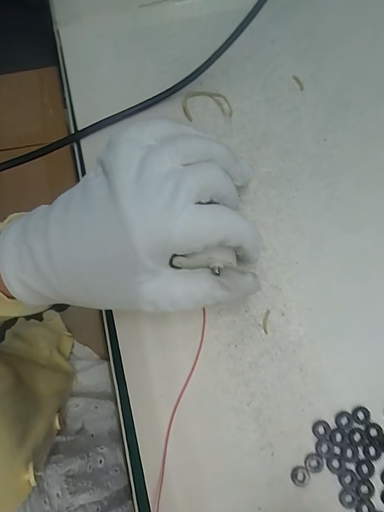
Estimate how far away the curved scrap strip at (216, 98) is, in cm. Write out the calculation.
Opposite edges: (182, 107), (229, 102)
Physical size ≈ 3.4 cm
Size in the image = √((229 − 182)² + (107 − 102)²) = 47 px
Focal length ≈ 320 px
Depth = focal length × physical size ÷ size in the image = 320 × 3.4 ÷ 47 = 23.1 cm
